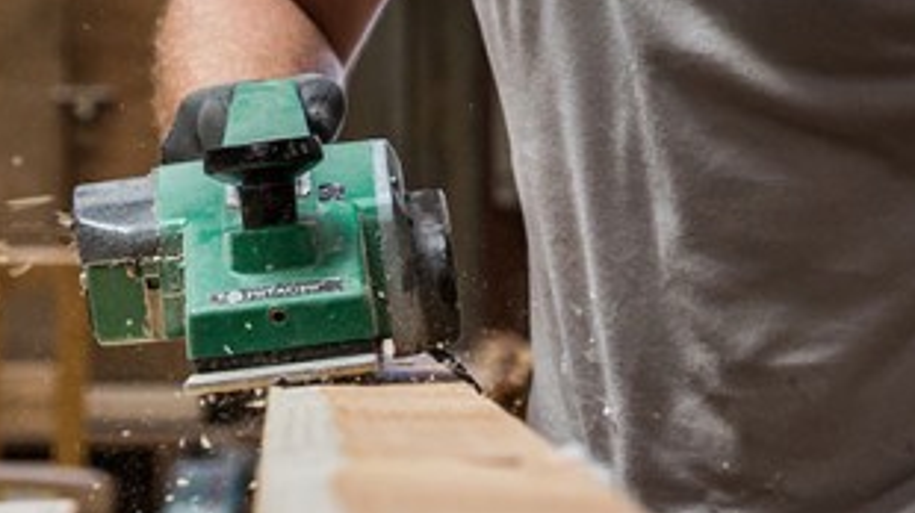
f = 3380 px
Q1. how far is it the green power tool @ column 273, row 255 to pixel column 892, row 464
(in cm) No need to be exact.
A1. about 31 centimetres

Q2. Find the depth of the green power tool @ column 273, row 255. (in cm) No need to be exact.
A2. about 161 centimetres

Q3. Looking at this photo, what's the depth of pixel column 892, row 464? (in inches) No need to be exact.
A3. about 60 inches

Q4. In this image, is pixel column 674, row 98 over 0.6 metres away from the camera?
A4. yes

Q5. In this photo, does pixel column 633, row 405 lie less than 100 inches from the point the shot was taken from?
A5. yes

